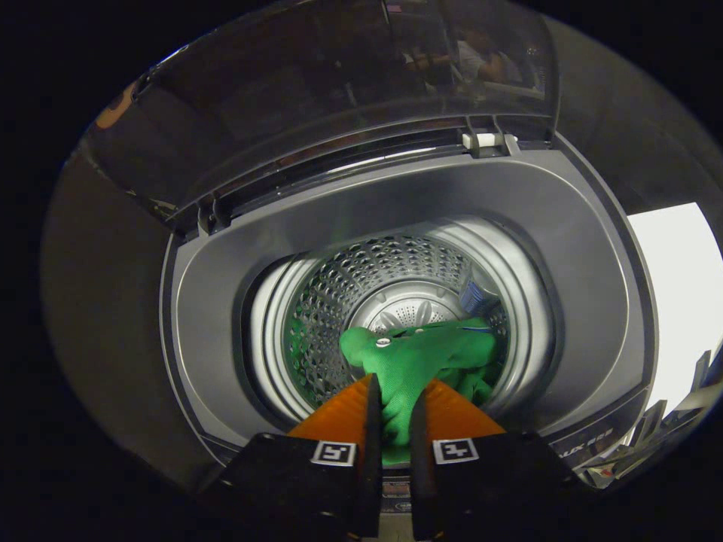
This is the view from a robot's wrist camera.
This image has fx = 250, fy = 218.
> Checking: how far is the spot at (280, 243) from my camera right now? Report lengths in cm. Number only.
20.8
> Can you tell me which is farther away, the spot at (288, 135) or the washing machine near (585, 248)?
spot at (288, 135)
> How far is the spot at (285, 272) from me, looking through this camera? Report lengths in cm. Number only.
23.8
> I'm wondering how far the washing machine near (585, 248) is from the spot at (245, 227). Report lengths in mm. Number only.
253
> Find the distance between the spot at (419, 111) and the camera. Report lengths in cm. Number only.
13.3
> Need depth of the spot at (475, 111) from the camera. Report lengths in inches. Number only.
5.0
